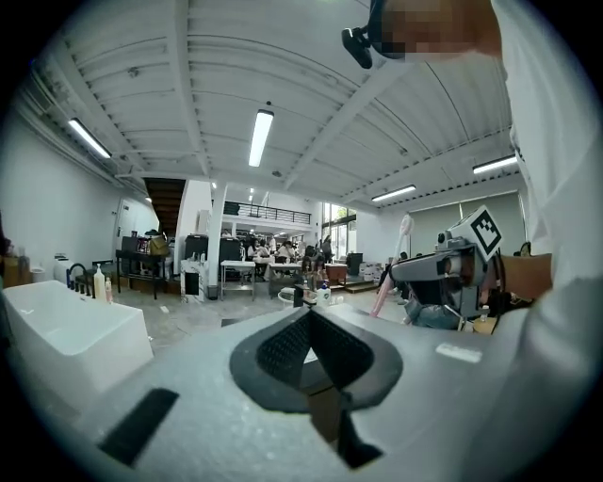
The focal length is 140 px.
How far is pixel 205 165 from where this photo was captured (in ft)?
8.09

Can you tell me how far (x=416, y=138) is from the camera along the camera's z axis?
1585 mm

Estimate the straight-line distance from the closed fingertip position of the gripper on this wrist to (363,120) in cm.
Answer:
236.0

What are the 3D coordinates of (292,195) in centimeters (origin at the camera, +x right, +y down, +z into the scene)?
(-31.5, -123.0, 378.6)

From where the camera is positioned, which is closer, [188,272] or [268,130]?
[268,130]

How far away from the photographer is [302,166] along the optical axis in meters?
2.56

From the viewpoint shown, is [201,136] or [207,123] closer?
[207,123]

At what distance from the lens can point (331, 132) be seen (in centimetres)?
167.2

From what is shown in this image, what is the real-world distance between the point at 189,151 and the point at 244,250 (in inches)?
97.60

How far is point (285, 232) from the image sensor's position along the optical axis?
5772 millimetres

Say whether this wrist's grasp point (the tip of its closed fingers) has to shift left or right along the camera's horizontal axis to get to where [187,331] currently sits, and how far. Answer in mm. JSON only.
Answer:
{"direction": "left", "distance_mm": 1495}

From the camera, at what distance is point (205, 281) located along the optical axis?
8.249 feet

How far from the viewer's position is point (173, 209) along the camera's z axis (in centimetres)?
337.3

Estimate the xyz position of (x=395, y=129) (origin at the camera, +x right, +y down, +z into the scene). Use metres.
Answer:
(1.327, -1.616, 1.545)

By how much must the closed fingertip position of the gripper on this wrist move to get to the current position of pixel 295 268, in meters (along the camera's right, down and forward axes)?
(-0.222, 0.657, 3.344)

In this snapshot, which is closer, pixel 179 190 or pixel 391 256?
pixel 179 190

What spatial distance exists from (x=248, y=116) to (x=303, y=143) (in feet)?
3.24

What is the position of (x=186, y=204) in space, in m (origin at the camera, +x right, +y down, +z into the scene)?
(-2.914, -0.875, 2.871)

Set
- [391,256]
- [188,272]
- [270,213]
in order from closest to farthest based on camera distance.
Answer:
[188,272]
[391,256]
[270,213]

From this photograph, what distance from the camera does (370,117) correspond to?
4.727 feet

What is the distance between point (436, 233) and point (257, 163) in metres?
5.21

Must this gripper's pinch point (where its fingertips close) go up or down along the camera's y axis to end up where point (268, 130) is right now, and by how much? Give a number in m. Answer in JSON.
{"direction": "up", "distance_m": 1.441}

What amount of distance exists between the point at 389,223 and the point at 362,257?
5.489 feet

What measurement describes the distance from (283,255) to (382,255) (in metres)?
3.61

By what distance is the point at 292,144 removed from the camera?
217.7 cm

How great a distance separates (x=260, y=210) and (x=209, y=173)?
252.5 centimetres

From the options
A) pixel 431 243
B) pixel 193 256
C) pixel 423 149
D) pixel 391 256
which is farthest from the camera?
pixel 391 256
